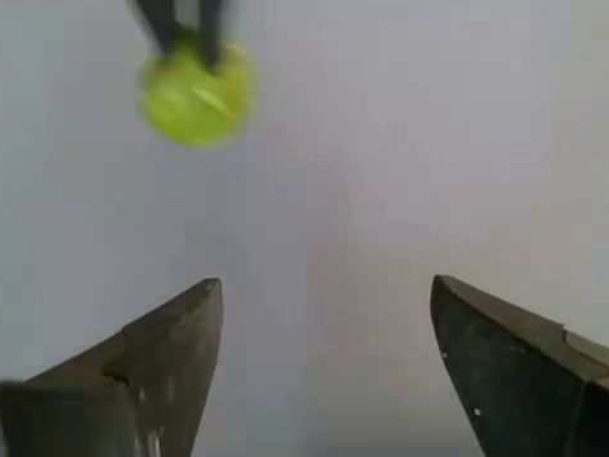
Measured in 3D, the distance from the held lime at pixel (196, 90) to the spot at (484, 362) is 0.142 m.
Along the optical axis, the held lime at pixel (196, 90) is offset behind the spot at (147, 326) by 0.092 m.
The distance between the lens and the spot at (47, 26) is 0.346 m.
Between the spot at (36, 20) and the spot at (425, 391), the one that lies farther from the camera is the spot at (36, 20).
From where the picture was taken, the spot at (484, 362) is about 0.086 m away.
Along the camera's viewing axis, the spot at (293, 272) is 0.255 m out.
